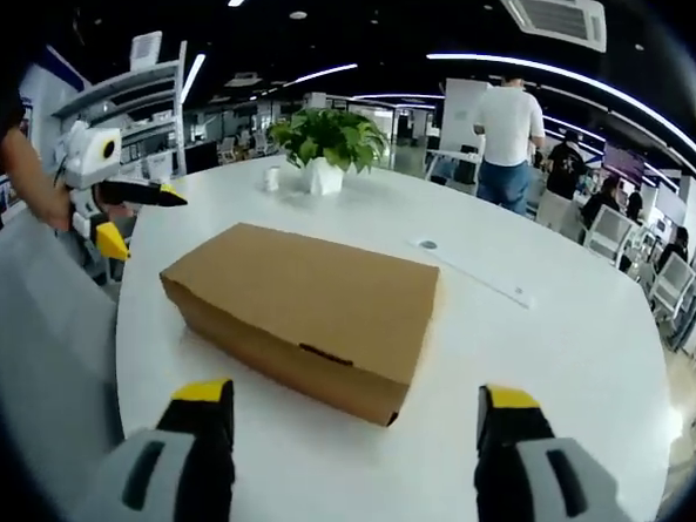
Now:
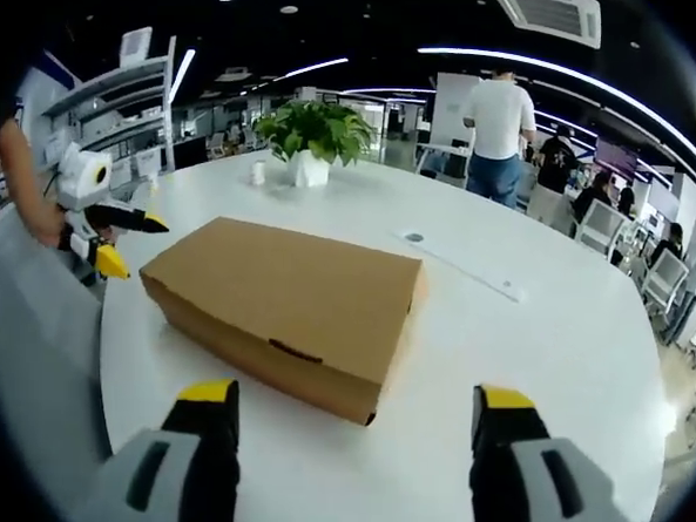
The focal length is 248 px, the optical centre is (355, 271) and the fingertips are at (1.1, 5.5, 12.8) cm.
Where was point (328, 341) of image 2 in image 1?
[353, 345]
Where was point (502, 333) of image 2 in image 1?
[513, 339]
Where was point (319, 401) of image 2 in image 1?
[340, 403]
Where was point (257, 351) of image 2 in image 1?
[278, 353]
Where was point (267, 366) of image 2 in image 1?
[288, 368]
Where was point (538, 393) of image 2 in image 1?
[545, 396]
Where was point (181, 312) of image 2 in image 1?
[201, 315]
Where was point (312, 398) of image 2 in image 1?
[334, 399]
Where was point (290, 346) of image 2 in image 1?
[322, 350]
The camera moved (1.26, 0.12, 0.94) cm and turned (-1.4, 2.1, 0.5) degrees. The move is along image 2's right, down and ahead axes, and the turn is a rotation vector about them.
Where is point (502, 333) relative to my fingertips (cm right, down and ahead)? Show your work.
Same point in image 1: (513, 339)
Lens distortion: too large to triangulate
Depth ≈ 29.0 cm
Right of the camera ≈ 20.3 cm
Down from the camera ≈ 8.6 cm
Offset = (right, down, depth) - fingertips = (20.3, 8.6, 29.0) - (1.1, 5.5, 12.8) = (19.2, 3.1, 16.2) cm
Between the fingers? no
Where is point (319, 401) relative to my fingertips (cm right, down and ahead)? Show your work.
Same point in image 1: (340, 403)
Lens distortion: too large to triangulate
Depth ≈ 19.0 cm
Right of the camera ≈ -3.0 cm
Down from the camera ≈ 11.2 cm
Offset = (right, down, depth) - fingertips = (-3.0, 11.2, 19.0) - (1.1, 5.5, 12.8) = (-4.1, 5.7, 6.2) cm
Between the fingers? no
